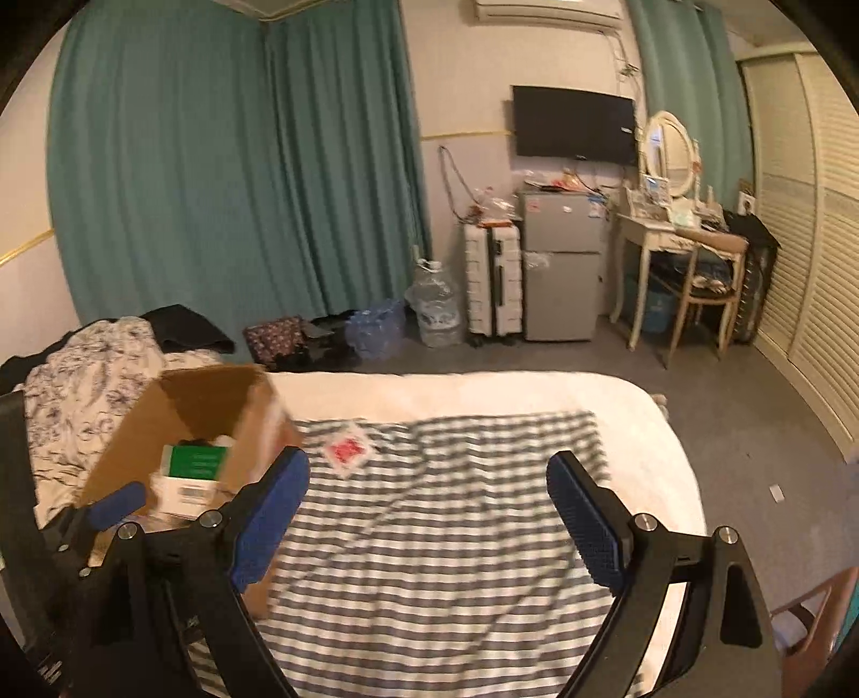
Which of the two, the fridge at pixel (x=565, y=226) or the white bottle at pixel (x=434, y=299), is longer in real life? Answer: the fridge
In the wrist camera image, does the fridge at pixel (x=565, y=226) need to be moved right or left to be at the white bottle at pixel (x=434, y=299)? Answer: left
